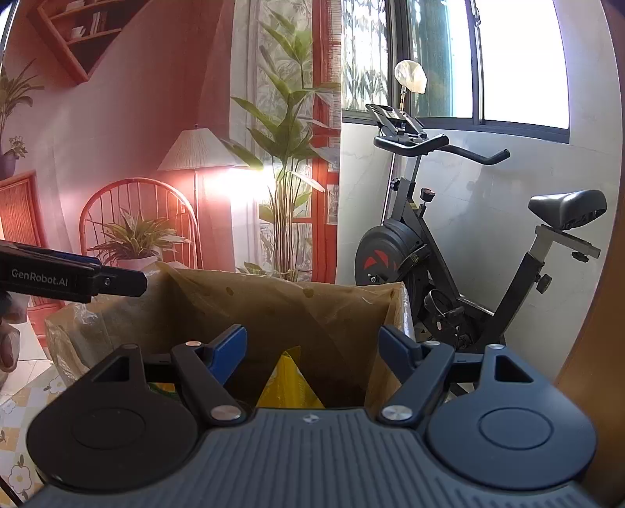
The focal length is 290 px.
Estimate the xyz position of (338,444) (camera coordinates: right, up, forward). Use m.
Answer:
(0.005, -0.035, 0.046)

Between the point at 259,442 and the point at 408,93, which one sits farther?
the point at 408,93

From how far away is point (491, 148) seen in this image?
92.3cm

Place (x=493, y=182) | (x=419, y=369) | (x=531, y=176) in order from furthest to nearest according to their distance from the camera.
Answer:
(x=493, y=182)
(x=531, y=176)
(x=419, y=369)

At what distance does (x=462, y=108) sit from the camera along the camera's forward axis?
1.146m

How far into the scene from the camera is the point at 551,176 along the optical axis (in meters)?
0.704

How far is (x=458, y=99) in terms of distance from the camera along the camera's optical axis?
1155 mm

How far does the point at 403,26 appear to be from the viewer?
4.153 feet

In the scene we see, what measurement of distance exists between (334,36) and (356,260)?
1.018m

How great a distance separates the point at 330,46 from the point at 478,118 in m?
0.739

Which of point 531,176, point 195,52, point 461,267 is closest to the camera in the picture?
point 195,52

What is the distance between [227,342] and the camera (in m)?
0.105

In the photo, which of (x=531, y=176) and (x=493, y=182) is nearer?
(x=531, y=176)

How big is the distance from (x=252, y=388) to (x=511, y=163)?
109.5 centimetres

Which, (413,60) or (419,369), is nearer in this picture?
(419,369)

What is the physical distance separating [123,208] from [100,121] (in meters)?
0.281

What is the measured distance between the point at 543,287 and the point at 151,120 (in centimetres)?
117.8

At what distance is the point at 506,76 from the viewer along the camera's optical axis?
0.864 metres

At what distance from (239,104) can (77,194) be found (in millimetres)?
566

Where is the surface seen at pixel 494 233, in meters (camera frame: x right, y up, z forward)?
(0.727, 0.094, 0.986)

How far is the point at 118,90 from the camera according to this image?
1.963 feet

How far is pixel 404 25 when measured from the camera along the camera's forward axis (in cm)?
126.1

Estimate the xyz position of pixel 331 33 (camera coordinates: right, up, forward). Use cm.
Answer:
(7.1, 77.2, 78.8)
